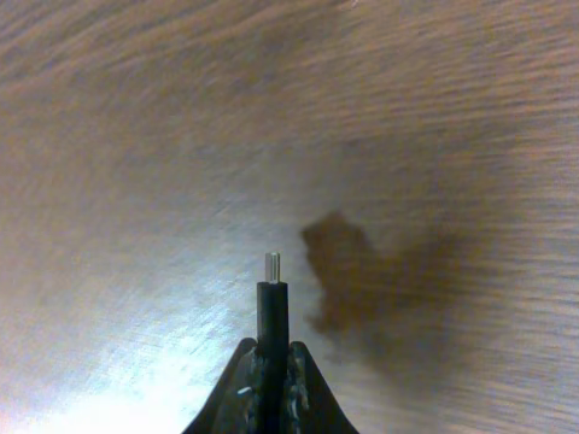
Query: How far is the spot at (343, 383) from where the picture was taken?
A: 0.02 m B: 0.10 m C: 0.03 m D: 0.06 m
Result: B
Query: Which of the spot at (60, 166) and the spot at (522, 324) is at the greater distance from the camera?
A: the spot at (522, 324) B: the spot at (60, 166)
Result: B
Query: The spot at (555, 236) and the spot at (196, 226): which one is nearer to the camera?
A: the spot at (555, 236) B: the spot at (196, 226)
Result: A
Query: Tell me the distance from the camera to the spot at (526, 110).
A: 0.10 m B: 0.03 m C: 0.05 m D: 0.07 m
Result: D
Query: Give me the depth of the spot at (551, 101).
A: 0.21 m B: 0.04 m C: 0.12 m D: 0.07 m
Result: D
